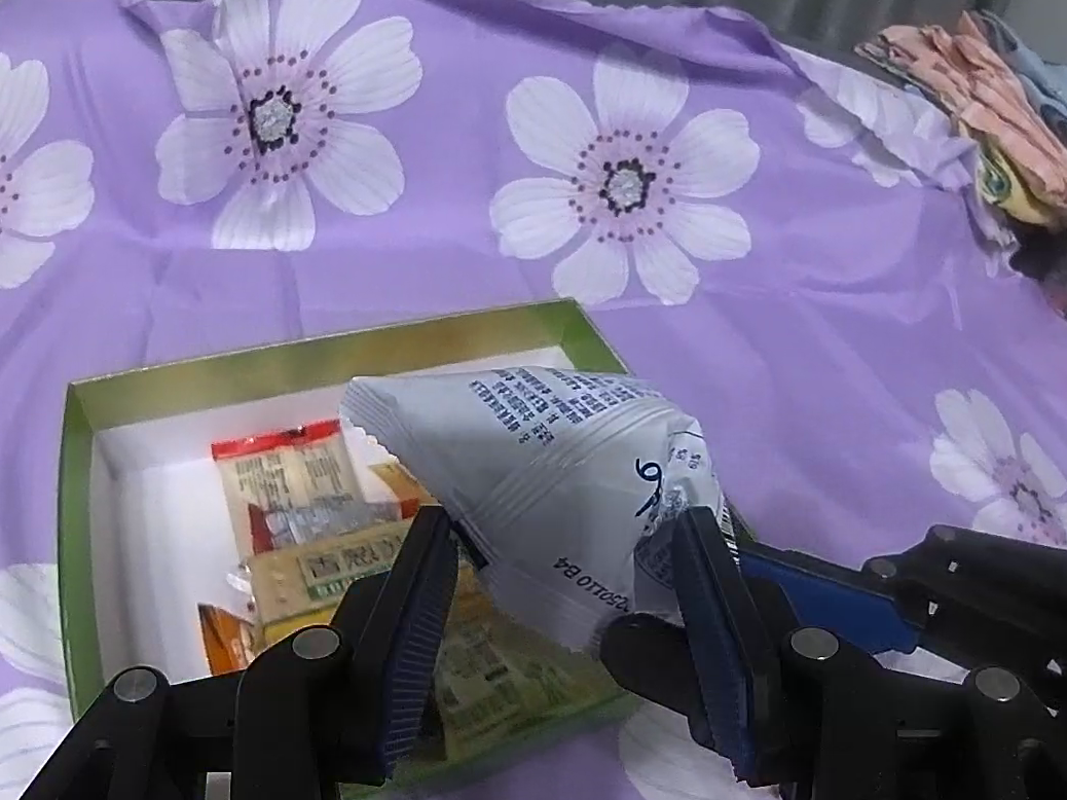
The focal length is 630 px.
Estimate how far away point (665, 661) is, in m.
0.10
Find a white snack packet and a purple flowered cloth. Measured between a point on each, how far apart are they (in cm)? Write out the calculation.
White snack packet: at (559, 471), depth ~ 10.3 cm
Purple flowered cloth: at (113, 183), depth ~ 39.6 cm
Gap in the image plane ~ 39.5 cm
Depth gap = 39.6 - 10.3 = 29.3 cm
Distance = sqrt(gap in the image plane**2 + depth gap**2) = sqrt(39.5**2 + 29.3**2) = 49.2 cm
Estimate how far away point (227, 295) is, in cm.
38.0
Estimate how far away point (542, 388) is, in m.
0.11
